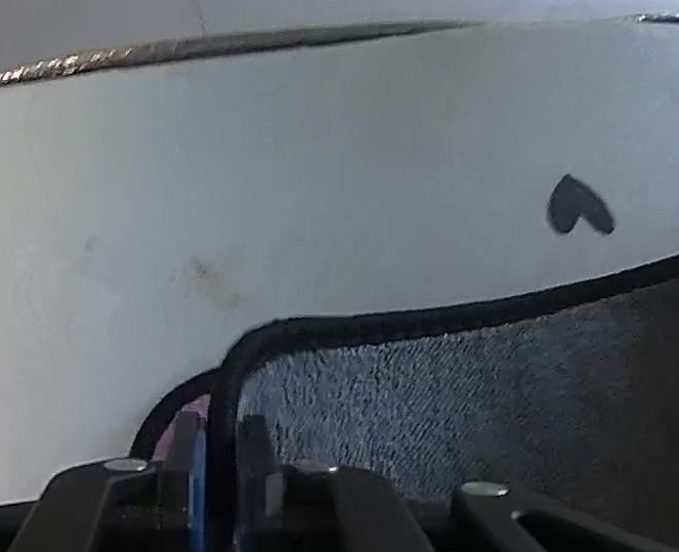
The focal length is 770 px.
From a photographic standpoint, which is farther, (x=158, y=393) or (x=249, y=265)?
(x=249, y=265)

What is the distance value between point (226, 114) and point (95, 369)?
0.351ft

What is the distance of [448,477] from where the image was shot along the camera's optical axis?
0.215 m

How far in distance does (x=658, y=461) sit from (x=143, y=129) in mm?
210

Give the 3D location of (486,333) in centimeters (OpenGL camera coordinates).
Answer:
(4.7, -1.8, -24.1)

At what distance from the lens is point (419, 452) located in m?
0.217

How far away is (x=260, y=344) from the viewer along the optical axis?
227 millimetres

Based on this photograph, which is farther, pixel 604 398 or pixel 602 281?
pixel 602 281

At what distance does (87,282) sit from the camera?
0.768 ft

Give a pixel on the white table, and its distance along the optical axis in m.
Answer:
(121,204), 0.249 m

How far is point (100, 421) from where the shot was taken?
0.214m

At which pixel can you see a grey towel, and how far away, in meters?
[633, 419], 0.235 meters

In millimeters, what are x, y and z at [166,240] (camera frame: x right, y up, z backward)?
(-56, 12, -245)

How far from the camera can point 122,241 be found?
24.2cm

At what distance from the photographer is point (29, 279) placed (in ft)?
0.756

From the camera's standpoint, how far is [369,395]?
0.224 m

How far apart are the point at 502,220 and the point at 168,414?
135 millimetres

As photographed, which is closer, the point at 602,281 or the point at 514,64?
the point at 602,281

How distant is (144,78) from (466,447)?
0.576ft
